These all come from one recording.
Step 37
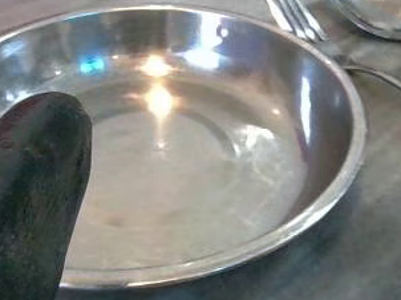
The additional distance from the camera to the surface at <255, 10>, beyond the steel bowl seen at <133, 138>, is 10.7 cm.
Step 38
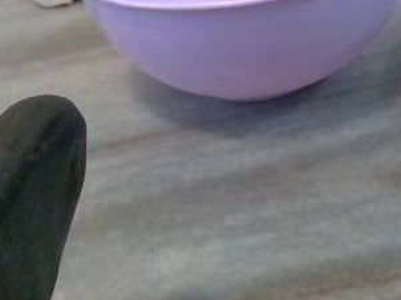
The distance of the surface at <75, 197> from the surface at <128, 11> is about 9.4 cm.
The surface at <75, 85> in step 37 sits 23.1 cm from the camera.
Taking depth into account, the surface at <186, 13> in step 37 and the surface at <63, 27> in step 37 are 5.5 cm apart.
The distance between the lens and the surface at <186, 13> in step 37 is 24.4 cm.
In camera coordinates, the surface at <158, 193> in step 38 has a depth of 19.7 cm.
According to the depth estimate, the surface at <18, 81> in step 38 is 28.0 cm from the camera.
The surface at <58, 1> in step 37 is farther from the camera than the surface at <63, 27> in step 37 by 10.2 cm.
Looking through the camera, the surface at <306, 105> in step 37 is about 21.4 cm away.
